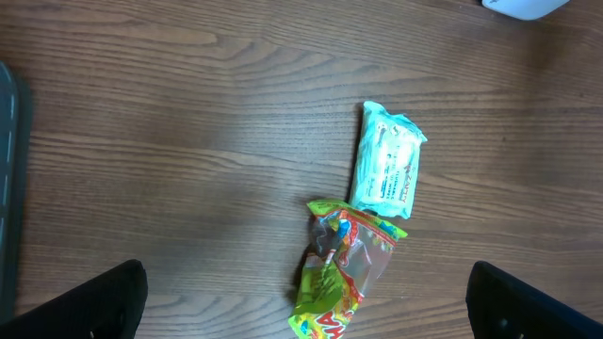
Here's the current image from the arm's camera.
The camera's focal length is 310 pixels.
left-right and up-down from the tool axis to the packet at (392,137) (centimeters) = right by 9.9, down by 4.4
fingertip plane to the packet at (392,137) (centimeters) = 24.7
